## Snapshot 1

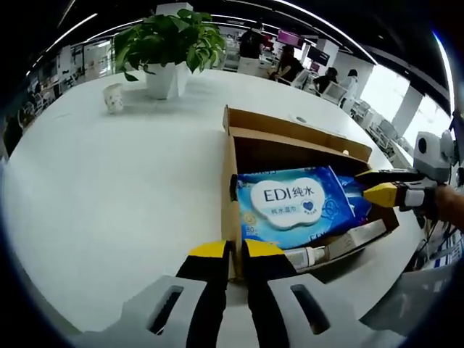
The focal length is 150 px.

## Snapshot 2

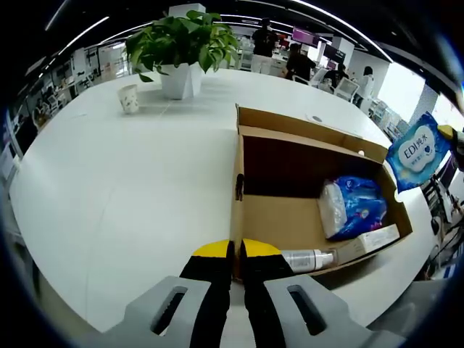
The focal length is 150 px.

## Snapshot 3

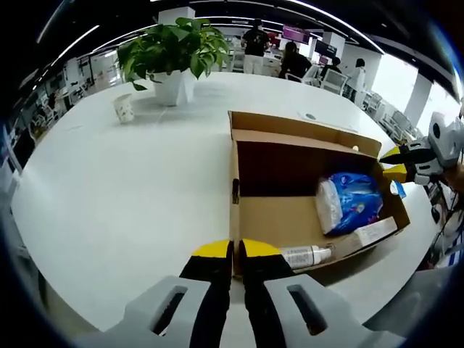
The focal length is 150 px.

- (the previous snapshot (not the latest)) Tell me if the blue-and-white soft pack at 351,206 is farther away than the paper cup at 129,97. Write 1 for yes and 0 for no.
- 0
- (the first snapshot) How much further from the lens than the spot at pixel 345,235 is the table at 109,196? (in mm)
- Close to 25 mm.
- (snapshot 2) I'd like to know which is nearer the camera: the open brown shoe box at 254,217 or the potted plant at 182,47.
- The open brown shoe box is nearer.
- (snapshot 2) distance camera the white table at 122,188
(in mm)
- That's 206 mm.
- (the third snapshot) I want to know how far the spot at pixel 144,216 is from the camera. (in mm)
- Roughly 197 mm from the viewpoint.
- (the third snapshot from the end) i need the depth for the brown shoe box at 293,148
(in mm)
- Roughly 201 mm from the viewpoint.
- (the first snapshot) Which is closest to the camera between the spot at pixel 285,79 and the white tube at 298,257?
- Closer: the white tube at 298,257
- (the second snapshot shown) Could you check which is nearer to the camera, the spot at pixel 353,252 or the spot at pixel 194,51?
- The spot at pixel 353,252, it seems.
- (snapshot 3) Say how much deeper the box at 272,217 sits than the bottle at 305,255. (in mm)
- Something like 64 mm.
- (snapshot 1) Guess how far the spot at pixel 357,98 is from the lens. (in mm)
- It's about 3401 mm away.
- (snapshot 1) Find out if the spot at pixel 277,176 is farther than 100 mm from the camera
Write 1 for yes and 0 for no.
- 1
